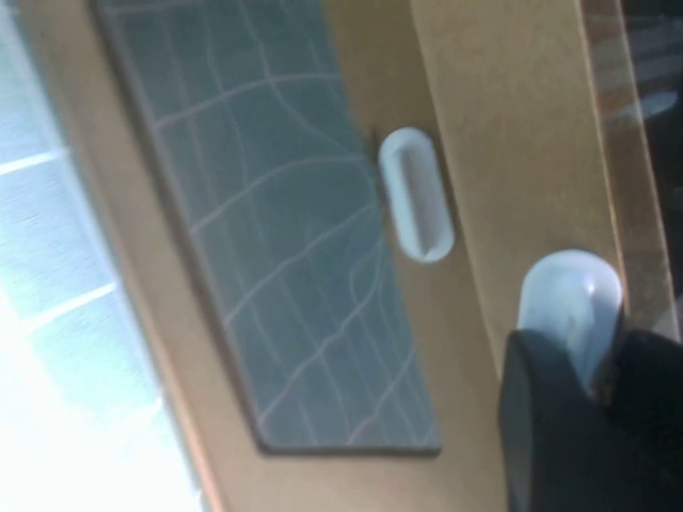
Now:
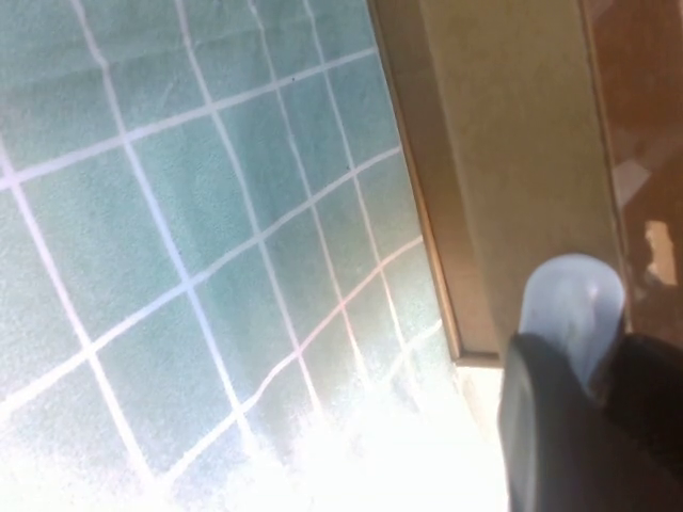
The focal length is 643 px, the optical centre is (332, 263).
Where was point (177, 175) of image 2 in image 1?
out of view
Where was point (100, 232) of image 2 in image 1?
out of view
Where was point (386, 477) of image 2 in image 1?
out of view
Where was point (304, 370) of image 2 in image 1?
out of view
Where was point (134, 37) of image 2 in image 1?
out of view
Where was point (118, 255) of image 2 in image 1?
out of view
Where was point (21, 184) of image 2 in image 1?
out of view
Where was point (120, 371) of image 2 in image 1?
out of view
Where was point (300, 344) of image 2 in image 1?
out of view
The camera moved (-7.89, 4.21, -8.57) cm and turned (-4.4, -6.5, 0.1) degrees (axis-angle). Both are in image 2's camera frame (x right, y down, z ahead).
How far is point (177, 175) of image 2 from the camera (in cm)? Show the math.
Same point in image 1: out of view, so can't triangulate
Depth by eye ~ 21.0 cm
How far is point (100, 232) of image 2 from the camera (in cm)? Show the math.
Same point in image 1: out of view, so can't triangulate
Depth by eye ~ 18.5 cm
